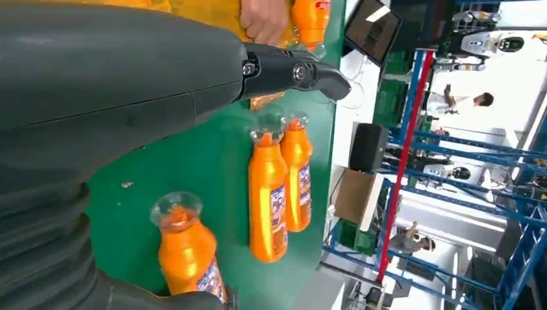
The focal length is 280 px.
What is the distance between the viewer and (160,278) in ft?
1.356

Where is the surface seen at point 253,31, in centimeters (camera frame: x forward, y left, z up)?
(44.6, 4.1, 20.2)

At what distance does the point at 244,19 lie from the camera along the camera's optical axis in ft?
1.404

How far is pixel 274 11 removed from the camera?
450 mm

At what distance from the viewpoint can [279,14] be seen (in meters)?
0.459

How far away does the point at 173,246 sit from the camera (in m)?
0.357

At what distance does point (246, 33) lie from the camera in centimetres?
44.4

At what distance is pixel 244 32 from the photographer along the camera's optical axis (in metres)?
0.446

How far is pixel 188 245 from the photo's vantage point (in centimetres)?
36.3

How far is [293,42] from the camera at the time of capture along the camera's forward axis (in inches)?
21.77
